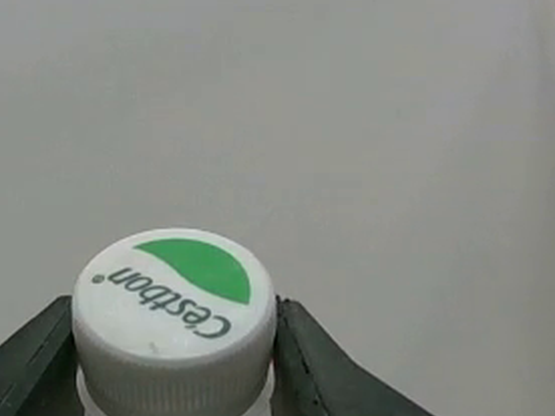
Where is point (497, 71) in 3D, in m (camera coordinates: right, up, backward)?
(0.191, 0.120, -0.710)

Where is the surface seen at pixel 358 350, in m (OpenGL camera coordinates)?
(0.064, -0.114, -0.635)

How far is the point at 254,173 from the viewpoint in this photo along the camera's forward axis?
21.94 inches

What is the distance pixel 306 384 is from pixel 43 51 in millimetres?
397

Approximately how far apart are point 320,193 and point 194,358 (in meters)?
0.475

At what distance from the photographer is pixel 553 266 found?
78.4 cm

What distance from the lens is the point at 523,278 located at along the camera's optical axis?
2.483 ft

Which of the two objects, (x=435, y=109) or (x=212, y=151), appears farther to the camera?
(x=435, y=109)

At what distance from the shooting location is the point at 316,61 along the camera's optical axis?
0.584 m

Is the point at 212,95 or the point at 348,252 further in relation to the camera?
the point at 348,252

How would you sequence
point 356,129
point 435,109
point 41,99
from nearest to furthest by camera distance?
point 41,99, point 356,129, point 435,109

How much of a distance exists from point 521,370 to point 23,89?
54.3cm

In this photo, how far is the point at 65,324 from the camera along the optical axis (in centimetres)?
12.7

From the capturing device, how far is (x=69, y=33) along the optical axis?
18.21 inches

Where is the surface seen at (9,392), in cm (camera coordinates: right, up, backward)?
(-3.3, -2.3, -9.4)

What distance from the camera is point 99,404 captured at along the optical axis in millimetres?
136

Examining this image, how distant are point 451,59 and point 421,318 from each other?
0.218 metres

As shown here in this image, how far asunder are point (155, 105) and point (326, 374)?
0.419 metres

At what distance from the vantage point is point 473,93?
69.4cm

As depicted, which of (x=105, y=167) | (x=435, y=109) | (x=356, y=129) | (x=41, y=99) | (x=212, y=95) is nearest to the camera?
(x=41, y=99)

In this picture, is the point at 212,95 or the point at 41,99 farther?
the point at 212,95

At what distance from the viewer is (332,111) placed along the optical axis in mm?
597

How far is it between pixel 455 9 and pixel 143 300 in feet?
1.937
